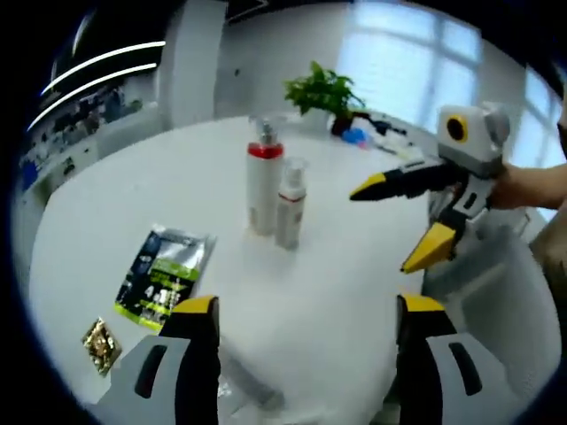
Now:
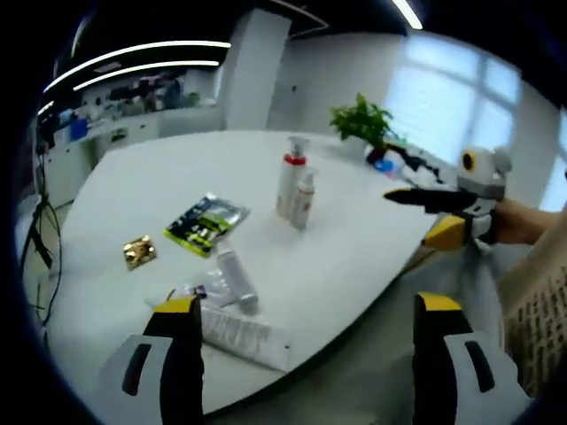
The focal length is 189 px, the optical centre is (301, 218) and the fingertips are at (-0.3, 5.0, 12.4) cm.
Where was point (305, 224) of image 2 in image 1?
[296, 240]
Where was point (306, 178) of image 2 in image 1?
[290, 177]
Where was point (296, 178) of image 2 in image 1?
[275, 179]
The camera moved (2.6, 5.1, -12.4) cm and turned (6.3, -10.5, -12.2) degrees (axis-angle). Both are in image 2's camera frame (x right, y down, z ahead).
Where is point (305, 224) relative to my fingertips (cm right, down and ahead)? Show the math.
In image 1: (296, 240)
Lens distortion: small
With the camera's turn undone = (296, 240) rotated by (-6.3, 10.5, 12.2) degrees = (324, 264)
Disparity in y = 264 - 224 = 40 px
Pixels from centre = 264 - 218 = 46 px
Depth = (focal length * move down - pixels from centre * move ahead) / disparity = (189 * 5.1 - 46 * (-12.4)) / 40 = (963.9 - (-570.4)) / 40 = 1534.3 / 40 = 38.4 cm
Right of the camera = (x - centre x) * depth / focal length = (305 - 301) * 38.4 / 189 = 0.8 cm
Down from the camera = (y - centre y) * depth / focal length = (224 - 218) * 38.4 / 189 = 1.2 cm
From the fingertips = (right, down, depth) - fingertips = (0.8, 1.2, 38.4) - (-0.3, 5.0, 12.4) = (1.1, -3.8, 26.0) cm
Between the fingers? no
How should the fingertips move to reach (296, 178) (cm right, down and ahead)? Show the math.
In image 1: (275, 179)
Lens distortion: small
With the camera's turn undone = (275, 179) rotated by (-6.3, 10.5, 12.2) degrees = (316, 199)
Disparity in y = 199 - 178 = 21 px
Pixels from centre = 199 - 218 = -19 px
Depth = (focal length * move down - pixels from centre * move ahead) / disparity = (189 * 5.1 - (-19) * (-12.4)) / 21 = (963.9 - 235.6) / 21 = 728.3 / 21 = 34.7 cm
Right of the camera = (x - centre x) * depth / focal length = (296 - 301) * 34.7 / 189 = -0.9 cm
Down from the camera = (y - centre y) * depth / focal length = (178 - 218) * 34.7 / 189 = -7.3 cm
From the fingertips = (right, down, depth) - fingertips = (-0.9, -7.3, 34.7) - (-0.3, 5.0, 12.4) = (-0.6, -12.3, 22.3) cm
Between the fingers? no
